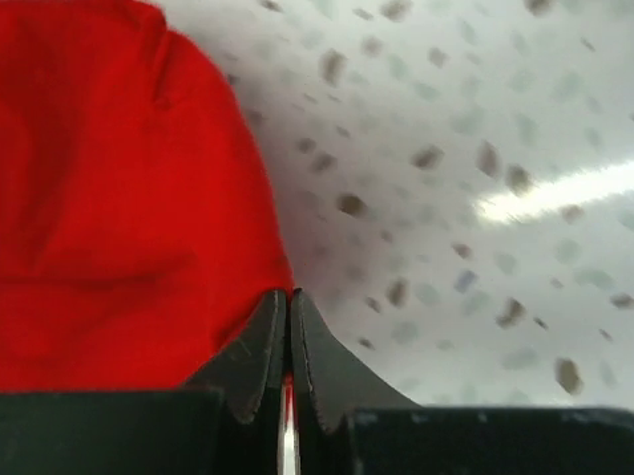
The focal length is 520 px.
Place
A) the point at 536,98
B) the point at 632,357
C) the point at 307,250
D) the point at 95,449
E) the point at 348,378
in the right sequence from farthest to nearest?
the point at 307,250, the point at 536,98, the point at 632,357, the point at 348,378, the point at 95,449

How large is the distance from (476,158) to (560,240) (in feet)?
0.234

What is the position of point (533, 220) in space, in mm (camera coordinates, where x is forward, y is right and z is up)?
(323, 132, 10)

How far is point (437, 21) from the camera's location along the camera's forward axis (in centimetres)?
35.0

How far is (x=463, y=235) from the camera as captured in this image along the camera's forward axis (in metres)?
0.342

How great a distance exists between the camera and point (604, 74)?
12.09 inches

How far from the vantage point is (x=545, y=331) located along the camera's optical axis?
32.0 centimetres

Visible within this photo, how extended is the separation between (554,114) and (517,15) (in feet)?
0.222

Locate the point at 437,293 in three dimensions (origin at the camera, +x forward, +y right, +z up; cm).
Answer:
(34.9, 8.0, -3.7)

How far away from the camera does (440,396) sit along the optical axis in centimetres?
34.8

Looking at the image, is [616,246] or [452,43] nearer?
[616,246]

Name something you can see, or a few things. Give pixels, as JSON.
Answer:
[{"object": "red t-shirt", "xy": [110, 207]}]

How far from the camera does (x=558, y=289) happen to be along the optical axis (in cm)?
31.7

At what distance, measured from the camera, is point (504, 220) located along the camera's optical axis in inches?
13.03

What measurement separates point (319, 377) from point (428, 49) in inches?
12.38

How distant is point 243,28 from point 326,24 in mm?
75

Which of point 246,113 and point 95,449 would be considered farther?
point 246,113

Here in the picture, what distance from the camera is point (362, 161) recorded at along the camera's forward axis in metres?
0.374
